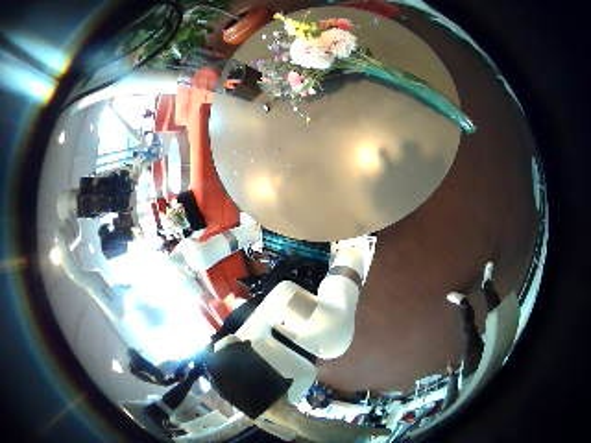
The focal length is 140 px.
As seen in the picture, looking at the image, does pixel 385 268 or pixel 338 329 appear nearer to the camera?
pixel 338 329

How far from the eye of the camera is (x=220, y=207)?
3.873 feet

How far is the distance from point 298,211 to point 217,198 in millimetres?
966

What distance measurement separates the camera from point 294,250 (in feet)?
1.824

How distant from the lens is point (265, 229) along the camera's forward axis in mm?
609

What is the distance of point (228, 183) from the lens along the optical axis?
0.551 m

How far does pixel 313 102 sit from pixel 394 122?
20.5cm

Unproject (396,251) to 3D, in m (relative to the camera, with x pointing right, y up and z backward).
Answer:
(0.839, -0.273, -0.935)

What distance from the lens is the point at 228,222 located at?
4.487 ft

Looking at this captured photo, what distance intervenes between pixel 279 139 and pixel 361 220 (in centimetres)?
31.6

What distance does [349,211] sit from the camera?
32.8 cm

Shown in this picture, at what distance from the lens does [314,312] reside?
7.73 inches

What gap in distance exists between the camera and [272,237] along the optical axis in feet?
1.968

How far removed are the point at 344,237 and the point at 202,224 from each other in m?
1.101

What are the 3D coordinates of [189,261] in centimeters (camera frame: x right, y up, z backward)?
(-36.8, -15.6, -42.0)

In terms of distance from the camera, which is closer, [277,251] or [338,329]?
[338,329]

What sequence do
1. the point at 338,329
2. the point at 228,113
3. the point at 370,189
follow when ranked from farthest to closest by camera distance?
the point at 228,113
the point at 370,189
the point at 338,329

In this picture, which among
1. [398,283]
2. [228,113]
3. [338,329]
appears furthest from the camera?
[398,283]

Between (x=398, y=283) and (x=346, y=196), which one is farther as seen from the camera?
(x=398, y=283)

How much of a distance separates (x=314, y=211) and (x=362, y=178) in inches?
5.97

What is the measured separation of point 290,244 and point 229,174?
38.1cm

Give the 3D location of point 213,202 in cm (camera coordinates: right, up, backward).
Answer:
(-66.0, 13.4, -108.2)

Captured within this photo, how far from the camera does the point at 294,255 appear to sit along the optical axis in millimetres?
560
